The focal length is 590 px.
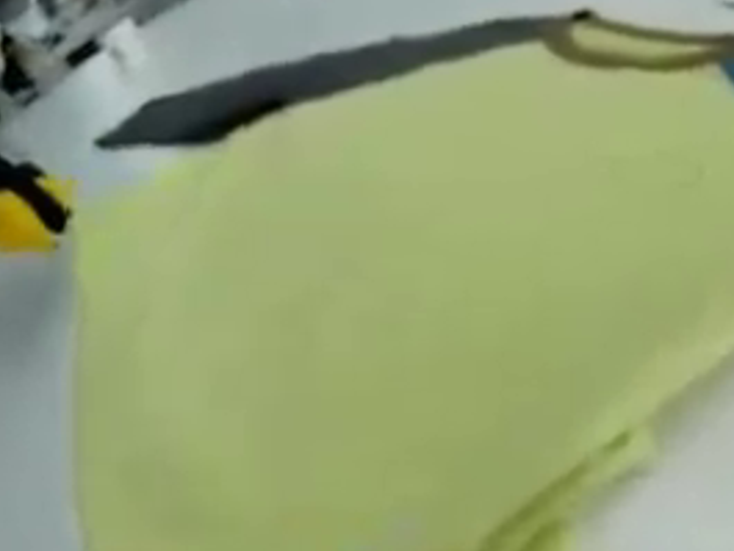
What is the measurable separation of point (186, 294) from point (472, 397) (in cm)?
15.1

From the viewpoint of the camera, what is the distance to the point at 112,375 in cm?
23.0

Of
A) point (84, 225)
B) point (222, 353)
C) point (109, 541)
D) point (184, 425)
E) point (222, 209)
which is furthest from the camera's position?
point (84, 225)

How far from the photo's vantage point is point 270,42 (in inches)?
23.25

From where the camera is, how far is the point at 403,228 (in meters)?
0.23

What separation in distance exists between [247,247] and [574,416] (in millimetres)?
177

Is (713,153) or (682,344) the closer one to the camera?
(682,344)

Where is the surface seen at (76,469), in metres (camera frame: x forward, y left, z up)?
(0.194, 0.113, -0.066)

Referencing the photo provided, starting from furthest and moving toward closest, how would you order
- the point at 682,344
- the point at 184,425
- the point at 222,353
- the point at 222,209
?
the point at 222,209, the point at 222,353, the point at 184,425, the point at 682,344

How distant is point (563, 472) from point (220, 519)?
0.317 ft

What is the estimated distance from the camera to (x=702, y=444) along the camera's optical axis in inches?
4.76

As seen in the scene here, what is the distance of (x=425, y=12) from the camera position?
0.48 m

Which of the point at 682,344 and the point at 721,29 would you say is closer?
the point at 682,344

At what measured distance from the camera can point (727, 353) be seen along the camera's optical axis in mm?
123

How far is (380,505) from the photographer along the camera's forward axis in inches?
5.43

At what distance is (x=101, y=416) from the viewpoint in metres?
0.21

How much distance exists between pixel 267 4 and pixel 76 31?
5.37 meters

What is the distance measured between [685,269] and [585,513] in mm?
80

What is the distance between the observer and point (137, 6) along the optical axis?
5.32m

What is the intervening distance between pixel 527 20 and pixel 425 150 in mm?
175

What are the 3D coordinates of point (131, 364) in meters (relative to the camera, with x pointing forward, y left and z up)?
(0.231, 0.100, -0.033)

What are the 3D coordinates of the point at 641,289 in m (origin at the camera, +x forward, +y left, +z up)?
(0.156, -0.078, -0.003)

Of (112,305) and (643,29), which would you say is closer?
(112,305)
